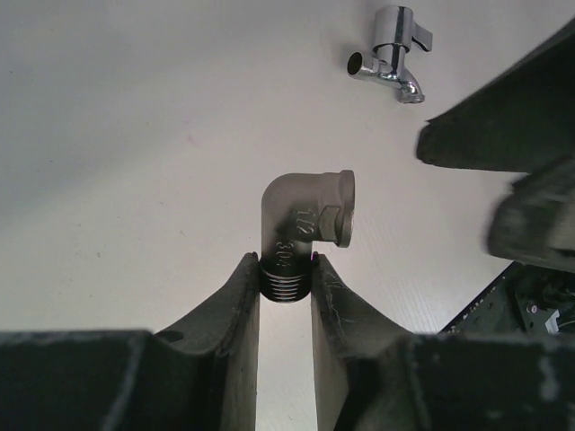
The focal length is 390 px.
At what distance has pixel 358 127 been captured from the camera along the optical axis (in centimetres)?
31.1

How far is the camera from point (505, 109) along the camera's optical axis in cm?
14.3

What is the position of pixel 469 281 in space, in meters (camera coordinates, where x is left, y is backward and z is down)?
(-0.182, -0.382, 0.066)

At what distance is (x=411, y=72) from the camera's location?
0.333 meters

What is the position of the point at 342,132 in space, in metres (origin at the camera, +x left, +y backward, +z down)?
(-0.044, -0.304, -0.066)

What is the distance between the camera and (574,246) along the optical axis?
77 millimetres

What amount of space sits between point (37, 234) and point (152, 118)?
9.4 cm

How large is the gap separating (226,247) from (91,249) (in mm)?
84

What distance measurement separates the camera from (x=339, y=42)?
29.8 centimetres

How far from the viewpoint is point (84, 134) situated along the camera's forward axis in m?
0.224

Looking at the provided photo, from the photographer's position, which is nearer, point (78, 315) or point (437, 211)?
point (78, 315)

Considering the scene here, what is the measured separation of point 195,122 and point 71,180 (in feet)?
0.268

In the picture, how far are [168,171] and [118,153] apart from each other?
3.1 centimetres

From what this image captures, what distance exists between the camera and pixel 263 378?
0.157 feet

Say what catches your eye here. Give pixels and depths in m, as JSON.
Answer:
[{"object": "small grey elbow fitting", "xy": [308, 221], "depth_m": 0.126}, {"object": "pale desk", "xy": [87, 107], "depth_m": 0.224}, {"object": "shiny tap", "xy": [390, 54], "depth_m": 0.297}]

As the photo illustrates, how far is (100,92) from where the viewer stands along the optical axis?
8.91 inches

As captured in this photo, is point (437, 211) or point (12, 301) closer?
point (12, 301)

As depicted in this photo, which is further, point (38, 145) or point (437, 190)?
point (437, 190)
